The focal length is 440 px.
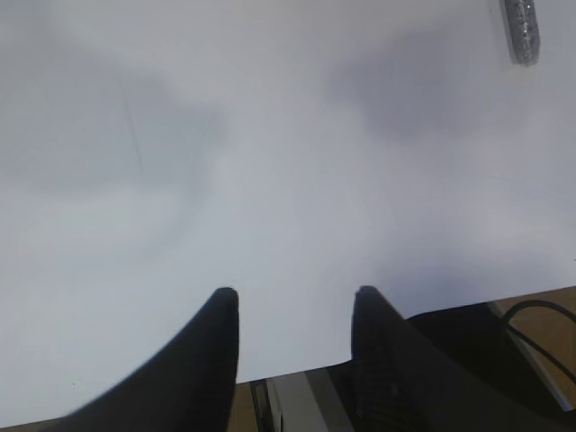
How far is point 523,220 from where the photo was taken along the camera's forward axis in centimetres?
29.6

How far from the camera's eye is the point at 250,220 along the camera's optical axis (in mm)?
269

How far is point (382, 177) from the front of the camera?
0.277 m

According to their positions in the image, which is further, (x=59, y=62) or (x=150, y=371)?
(x=59, y=62)

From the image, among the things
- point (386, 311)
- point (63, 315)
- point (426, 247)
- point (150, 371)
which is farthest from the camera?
point (426, 247)

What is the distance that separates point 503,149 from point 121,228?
0.793 feet

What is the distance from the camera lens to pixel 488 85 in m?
0.278

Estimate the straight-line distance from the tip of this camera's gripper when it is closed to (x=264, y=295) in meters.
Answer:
0.160

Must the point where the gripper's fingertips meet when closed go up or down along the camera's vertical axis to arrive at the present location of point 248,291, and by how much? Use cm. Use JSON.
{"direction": "down", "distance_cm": 2.4}

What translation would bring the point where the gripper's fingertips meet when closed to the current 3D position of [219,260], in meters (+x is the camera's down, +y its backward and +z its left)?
(0.005, -0.149, 0.044)

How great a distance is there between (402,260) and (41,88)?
23.5 centimetres

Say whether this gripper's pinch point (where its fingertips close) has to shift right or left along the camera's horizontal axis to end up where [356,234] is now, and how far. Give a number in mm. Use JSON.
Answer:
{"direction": "right", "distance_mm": 41}

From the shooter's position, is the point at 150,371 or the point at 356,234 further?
the point at 356,234

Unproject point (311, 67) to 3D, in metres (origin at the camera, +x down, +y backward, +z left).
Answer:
(-0.078, -0.261, -0.014)

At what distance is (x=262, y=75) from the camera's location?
258 mm

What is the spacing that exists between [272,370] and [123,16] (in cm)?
22.8

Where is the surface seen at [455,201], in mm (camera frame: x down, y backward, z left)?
(0, -286, -108)

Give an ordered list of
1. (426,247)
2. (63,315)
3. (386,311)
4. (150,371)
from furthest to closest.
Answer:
1. (426,247)
2. (63,315)
3. (386,311)
4. (150,371)

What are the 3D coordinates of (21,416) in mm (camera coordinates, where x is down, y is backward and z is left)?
(129, -267, 160)

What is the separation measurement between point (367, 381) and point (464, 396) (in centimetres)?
3.6

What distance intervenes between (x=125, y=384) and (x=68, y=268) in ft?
0.687

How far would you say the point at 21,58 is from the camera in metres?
0.239

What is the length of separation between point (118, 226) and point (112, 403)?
20.4 centimetres

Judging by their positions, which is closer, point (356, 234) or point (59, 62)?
point (59, 62)

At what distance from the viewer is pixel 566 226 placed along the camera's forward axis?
0.987 feet

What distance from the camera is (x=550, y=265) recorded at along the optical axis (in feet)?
0.996

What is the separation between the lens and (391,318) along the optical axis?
9.9 centimetres
